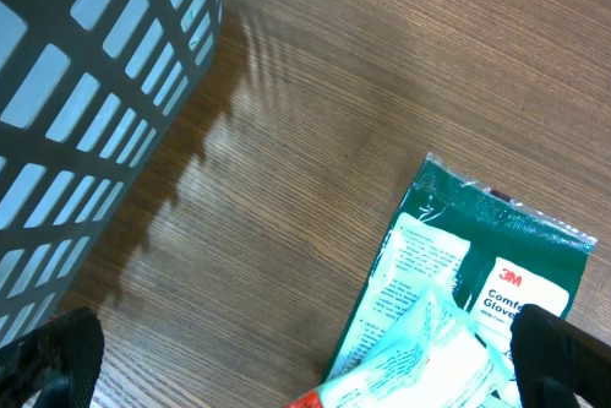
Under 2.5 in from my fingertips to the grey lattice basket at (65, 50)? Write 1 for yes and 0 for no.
0
